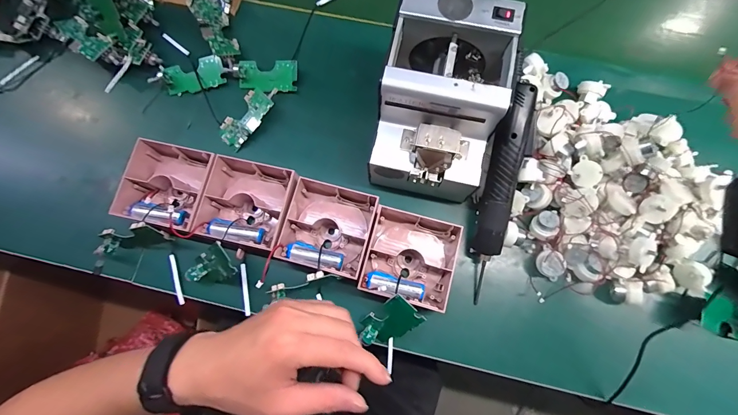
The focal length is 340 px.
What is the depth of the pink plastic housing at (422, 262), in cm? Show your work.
Endpoints: (368, 247), (454, 270)
Actual size ≈ 10.9 cm
Apparent size = sqrt((454 - 368)^2 + (270 - 247)^2) = 89 px
Distance from the camera = focal length * actual size / apparent size = 340 * 10.9 / 89 = 41.6 cm
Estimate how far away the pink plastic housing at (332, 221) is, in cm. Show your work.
Endpoints: (285, 219), (368, 240)
Actual size ≈ 10.4 cm
Apparent size = sqrt((368 - 285)^2 + (240 - 219)^2) = 86 px
Distance from the camera = focal length * actual size / apparent size = 340 * 10.4 / 86 = 41.1 cm
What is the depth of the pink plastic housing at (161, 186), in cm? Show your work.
Endpoints: (123, 172), (202, 192)
Actual size ≈ 10.4 cm
Apparent size = sqrt((202 - 123)^2 + (192 - 172)^2) = 81 px
Distance from the camera = focal length * actual size / apparent size = 340 * 10.4 / 81 = 43.7 cm
